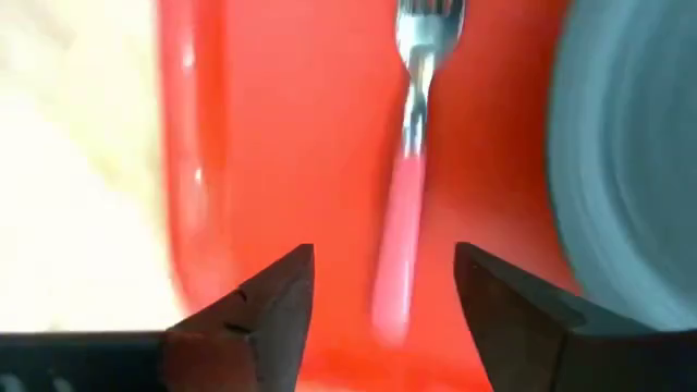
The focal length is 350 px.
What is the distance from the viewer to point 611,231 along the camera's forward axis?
0.429ft

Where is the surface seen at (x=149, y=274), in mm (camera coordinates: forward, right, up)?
(216, -126, -47)

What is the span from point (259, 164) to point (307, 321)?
10.4 centimetres

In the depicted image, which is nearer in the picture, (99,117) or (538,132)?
(538,132)

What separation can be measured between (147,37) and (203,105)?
49 mm

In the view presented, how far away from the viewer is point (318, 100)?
163 mm

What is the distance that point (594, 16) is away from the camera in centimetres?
11.3

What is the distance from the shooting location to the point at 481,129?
152 mm

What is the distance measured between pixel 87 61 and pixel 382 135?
6.44 inches

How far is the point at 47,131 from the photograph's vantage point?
0.204 metres

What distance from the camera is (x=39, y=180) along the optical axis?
0.706ft

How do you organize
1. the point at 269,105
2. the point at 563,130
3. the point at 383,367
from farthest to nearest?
the point at 383,367
the point at 269,105
the point at 563,130

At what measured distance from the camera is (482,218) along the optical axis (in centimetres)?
16.2

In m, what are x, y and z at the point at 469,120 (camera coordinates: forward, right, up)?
(0.152, 0.050, 0.034)

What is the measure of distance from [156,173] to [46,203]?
0.088 meters

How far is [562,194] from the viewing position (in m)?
0.128

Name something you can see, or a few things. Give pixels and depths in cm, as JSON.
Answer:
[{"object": "plate", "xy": [626, 163], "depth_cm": 13.1}, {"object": "fork", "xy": [405, 174], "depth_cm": 16.0}, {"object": "tray", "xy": [278, 120], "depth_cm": 16.9}]
